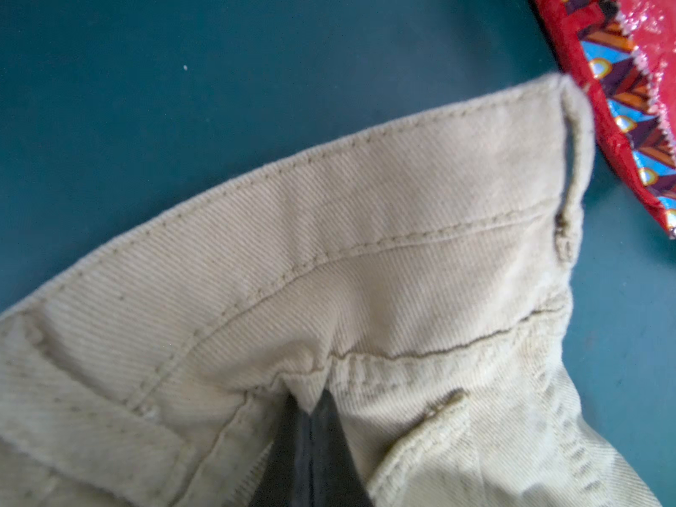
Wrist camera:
Measured from the camera, the spot at pixel (327,331) is 9.4 centimetres away.
The actual distance between the spot at pixel (398,410) and the spot at pixel (168,248) is close to 9.3 centimetres.
The actual distance between the spot at pixel (327,331) and the spot at pixel (130,220) is close to 6.8 centimetres.
